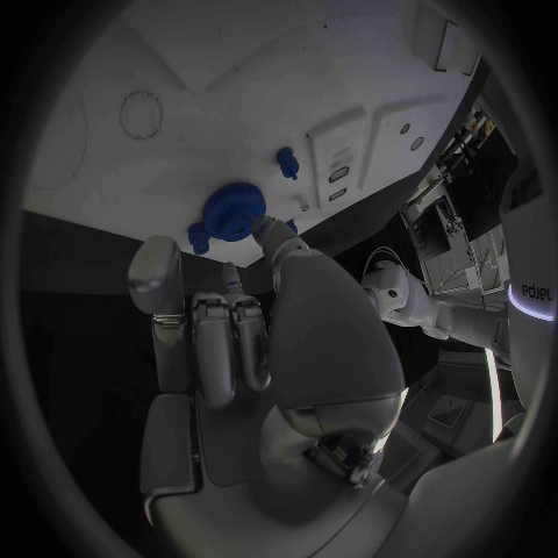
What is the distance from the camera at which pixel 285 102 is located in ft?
0.236

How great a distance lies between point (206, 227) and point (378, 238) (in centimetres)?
133.8

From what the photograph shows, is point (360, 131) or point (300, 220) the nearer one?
point (360, 131)

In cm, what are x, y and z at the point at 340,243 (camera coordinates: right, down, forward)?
(19.8, -8.4, 44.7)

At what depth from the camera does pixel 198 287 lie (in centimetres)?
28.0

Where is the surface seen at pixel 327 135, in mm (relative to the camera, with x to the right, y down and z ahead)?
(41, -89, 98)

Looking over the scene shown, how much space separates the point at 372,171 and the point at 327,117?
0.368ft

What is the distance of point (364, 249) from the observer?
3.683 feet

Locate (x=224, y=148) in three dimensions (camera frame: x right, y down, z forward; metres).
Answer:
(-0.033, -0.068, 0.086)

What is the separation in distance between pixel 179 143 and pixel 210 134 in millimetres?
19

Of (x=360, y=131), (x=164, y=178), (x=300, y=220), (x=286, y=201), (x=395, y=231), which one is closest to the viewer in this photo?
(x=164, y=178)

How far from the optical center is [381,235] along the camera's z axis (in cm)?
108.4

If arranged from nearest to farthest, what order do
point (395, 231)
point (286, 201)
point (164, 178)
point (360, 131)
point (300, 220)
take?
point (164, 178) → point (360, 131) → point (286, 201) → point (300, 220) → point (395, 231)

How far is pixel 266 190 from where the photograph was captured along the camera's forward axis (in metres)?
0.140

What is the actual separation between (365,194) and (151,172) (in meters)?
0.273

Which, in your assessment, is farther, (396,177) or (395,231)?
(395,231)

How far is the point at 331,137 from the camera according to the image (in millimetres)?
102

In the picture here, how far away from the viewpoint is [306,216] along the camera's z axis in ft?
0.716

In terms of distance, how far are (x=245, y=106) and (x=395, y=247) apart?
141.3 cm

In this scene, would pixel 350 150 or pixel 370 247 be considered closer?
pixel 350 150

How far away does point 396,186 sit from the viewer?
23.4cm

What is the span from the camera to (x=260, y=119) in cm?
7.7

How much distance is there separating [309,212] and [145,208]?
0.627 feet
